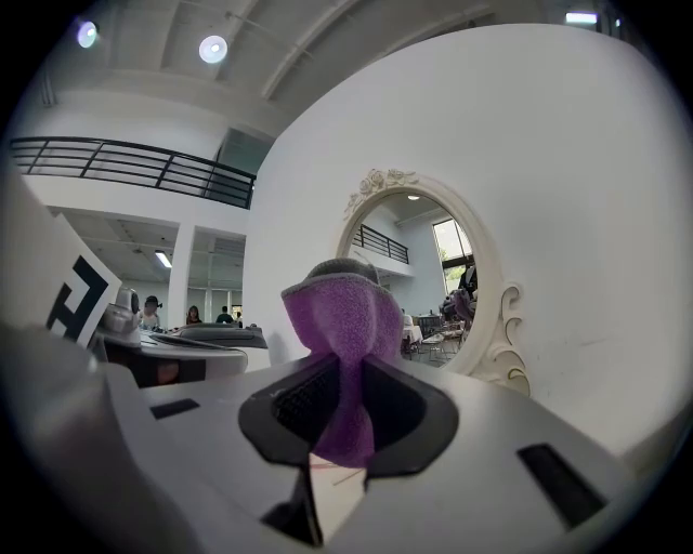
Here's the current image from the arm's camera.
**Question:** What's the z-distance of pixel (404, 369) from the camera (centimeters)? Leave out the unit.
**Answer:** 7.9

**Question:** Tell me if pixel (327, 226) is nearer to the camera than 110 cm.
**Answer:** Yep.

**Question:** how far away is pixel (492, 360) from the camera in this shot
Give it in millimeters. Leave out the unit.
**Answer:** 220

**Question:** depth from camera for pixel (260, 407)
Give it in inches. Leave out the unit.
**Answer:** 1.7

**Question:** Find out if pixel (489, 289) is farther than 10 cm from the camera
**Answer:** Yep.

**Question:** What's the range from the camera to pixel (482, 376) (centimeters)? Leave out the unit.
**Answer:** 22.7

